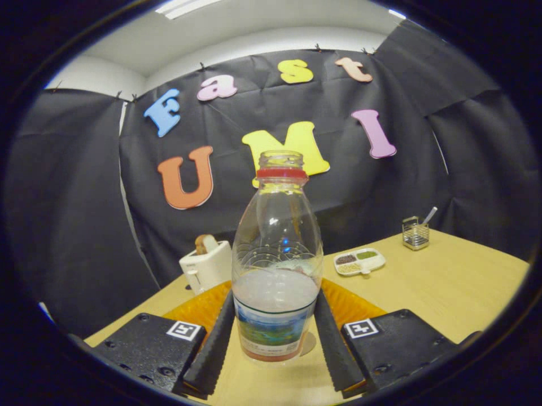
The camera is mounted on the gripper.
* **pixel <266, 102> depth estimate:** 82.8 centimeters
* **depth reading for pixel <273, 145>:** 80.1 centimeters
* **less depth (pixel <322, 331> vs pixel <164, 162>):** pixel <322, 331>
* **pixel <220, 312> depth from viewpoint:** 8.8 centimeters
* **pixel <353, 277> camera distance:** 43.4 centimeters
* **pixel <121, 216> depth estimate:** 76.9 centimeters
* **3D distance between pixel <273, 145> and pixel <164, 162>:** 58.7 centimeters
